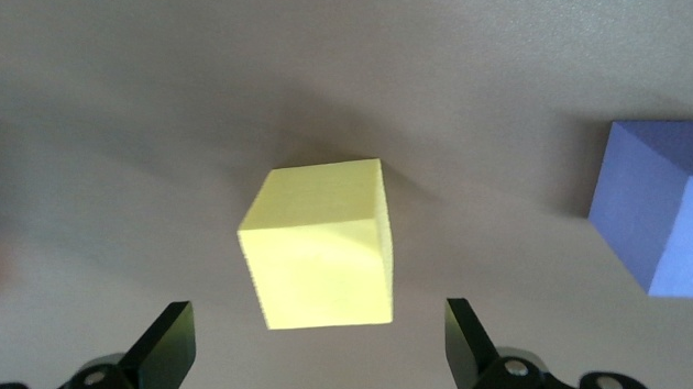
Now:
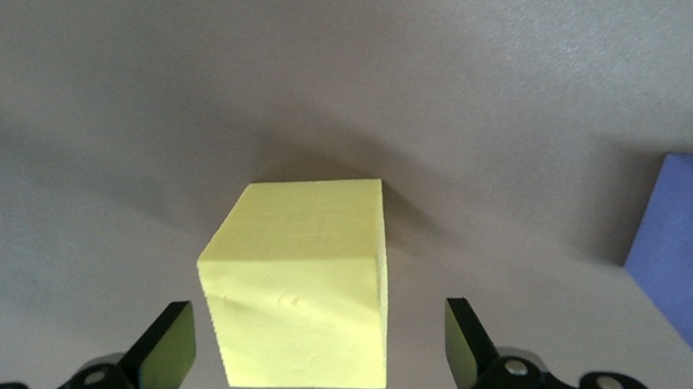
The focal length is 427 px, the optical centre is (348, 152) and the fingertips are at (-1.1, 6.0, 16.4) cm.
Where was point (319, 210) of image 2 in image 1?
[330, 186]
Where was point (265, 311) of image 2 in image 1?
[293, 267]
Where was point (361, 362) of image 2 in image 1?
[370, 302]
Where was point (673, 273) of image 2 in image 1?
[620, 218]
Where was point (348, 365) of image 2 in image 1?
[360, 305]
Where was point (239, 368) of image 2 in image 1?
[276, 314]
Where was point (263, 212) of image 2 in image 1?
[286, 191]
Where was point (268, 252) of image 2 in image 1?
[293, 220]
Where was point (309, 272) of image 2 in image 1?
[325, 234]
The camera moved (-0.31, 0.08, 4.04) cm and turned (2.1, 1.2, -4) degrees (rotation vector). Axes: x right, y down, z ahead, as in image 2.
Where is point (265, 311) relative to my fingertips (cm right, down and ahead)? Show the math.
Same point in image 1: (293, 267)
Lens distortion: small
Without the rotation = (293, 267) rotated by (-2.1, -1.2, 4) degrees = (275, 280)
Disparity in y = 280 - 311 = -31 px
Pixels from centre = 280 - 152 = 128 px
Depth = (focal length · move down - pixels from centre · move ahead) / disparity = (427 · 0.08 - 128 · 4.04) / (-31) = (34.16 - 517.12) / (-31) = -482.96 / (-31) = 15.6 cm
Right of the camera = (x - centre x) · depth / focal length = (265 - 348) · 15.6 / 427 = -3.0 cm
Down from the camera = (y - centre y) · depth / focal length = (311 - 152) · 15.6 / 427 = 5.8 cm
From the fingertips = (right, down, depth) - fingertips = (-3.0, 5.8, 15.6) - (-1.1, 6.0, 16.4) = (-1.9, -0.2, -0.8) cm
Is that point where the fingertips would close? yes
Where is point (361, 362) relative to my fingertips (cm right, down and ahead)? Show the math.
Same point in image 1: (370, 302)
Lens distortion: small
Without the rotation = (370, 302) rotated by (-2.1, -1.2, 4) degrees = (350, 321)
Disparity in y = 321 - 362 = -41 px
Pixels from centre = 321 - 152 = 169 px
Depth = (focal length · move down - pixels from centre · move ahead) / disparity = (427 · 0.08 - 169 · 4.04) / (-41) = (34.16 - 682.76) / (-41) = -648.6 / (-41) = 15.8 cm
Right of the camera = (x - centre x) · depth / focal length = (361 - 348) · 15.8 / 427 = 0.5 cm
Down from the camera = (y - centre y) · depth / focal length = (362 - 152) · 15.8 / 427 = 7.8 cm
From the fingertips = (right, down, depth) - fingertips = (0.5, 7.8, 15.8) - (-1.1, 6.0, 16.4) = (1.6, 1.8, -0.6) cm
Is that point where the fingertips would close? no
